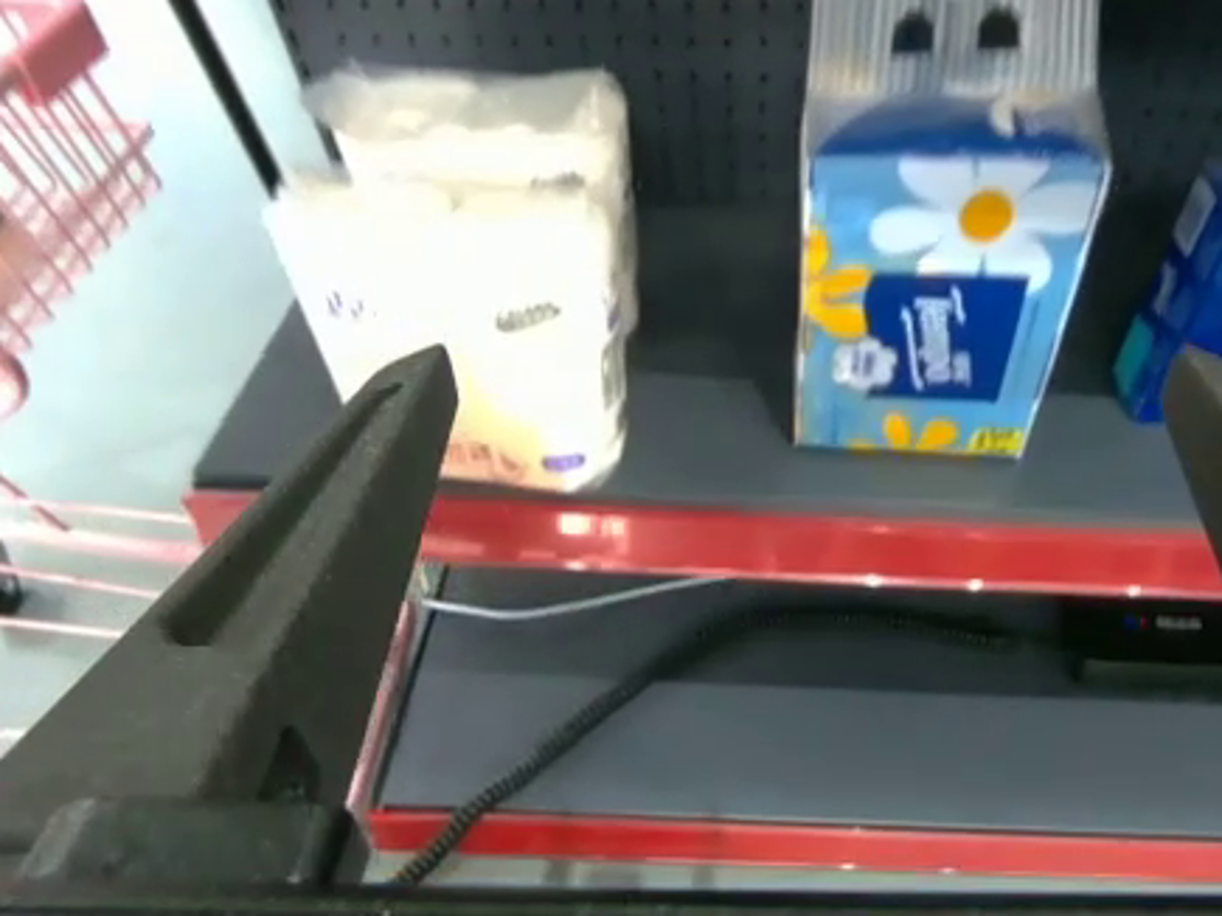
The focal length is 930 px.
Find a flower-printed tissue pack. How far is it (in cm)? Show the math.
Pixel: (956, 153)
Opposite edges: (803, 199), (1098, 206)
Size in pixels = sqrt((1098 - 803)**2 + (206 - 199)**2) = 295 px
Real size ~ 13.3 cm
Depth = focal length * real size / size in pixels = 930 * 13.3 / 295 = 41.9 cm
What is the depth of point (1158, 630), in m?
0.866
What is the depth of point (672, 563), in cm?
53.0
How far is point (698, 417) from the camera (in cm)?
56.8
